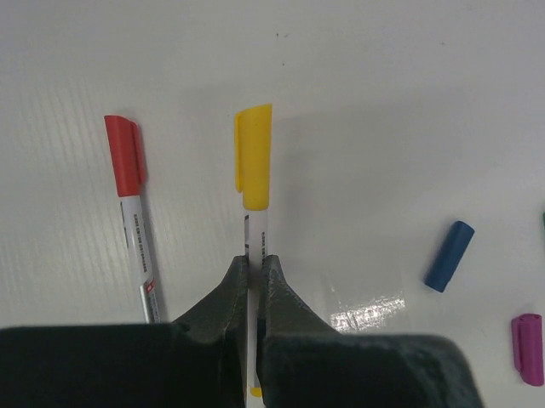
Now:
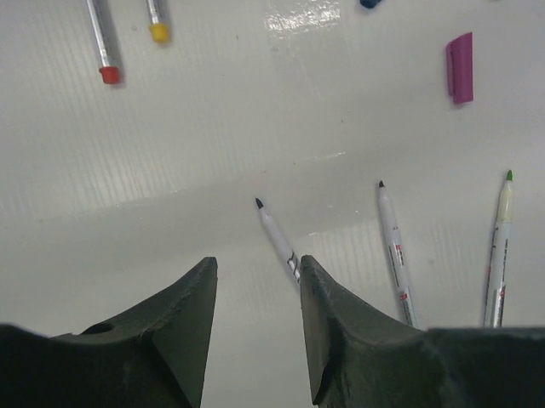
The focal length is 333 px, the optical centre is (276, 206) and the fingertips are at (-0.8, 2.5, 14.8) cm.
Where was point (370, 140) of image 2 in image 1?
out of view
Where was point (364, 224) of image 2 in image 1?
out of view
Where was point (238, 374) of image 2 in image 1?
out of view
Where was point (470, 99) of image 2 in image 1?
[540, 384]
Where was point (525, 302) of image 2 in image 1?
out of view
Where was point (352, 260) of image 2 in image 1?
out of view
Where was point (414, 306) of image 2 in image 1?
out of view
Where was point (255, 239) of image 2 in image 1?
out of view
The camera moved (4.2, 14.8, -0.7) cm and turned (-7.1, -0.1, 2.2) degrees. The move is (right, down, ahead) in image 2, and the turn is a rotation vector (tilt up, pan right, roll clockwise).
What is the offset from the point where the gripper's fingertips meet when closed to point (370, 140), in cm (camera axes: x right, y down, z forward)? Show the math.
Match in image 1: out of view, so can't triangulate
Estimated depth ~ 21.6 cm
Right of the camera = (x - centre x) * depth / focal length = (370 - 276) * 21.6 / 333 = 6.1 cm
Down from the camera = (y - centre y) * depth / focal length = (140 - 206) * 21.6 / 333 = -4.3 cm
Offset = (right, down, depth) - fingertips = (6.1, -4.3, 21.6) - (-0.8, 2.5, 14.8) = (6.9, -6.8, 6.8) cm
Between the fingers? no
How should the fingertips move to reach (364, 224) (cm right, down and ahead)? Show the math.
Match in image 1: out of view, so can't triangulate
Estimated depth ~ 22.4 cm
Right of the camera = (x - centre x) * depth / focal length = (364 - 276) * 22.4 / 333 = 5.9 cm
Down from the camera = (y - centre y) * depth / focal length = (224 - 206) * 22.4 / 333 = 1.2 cm
Offset = (right, down, depth) - fingertips = (5.9, 1.2, 22.4) - (-0.8, 2.5, 14.8) = (6.7, -1.3, 7.6) cm
Between the fingers? no
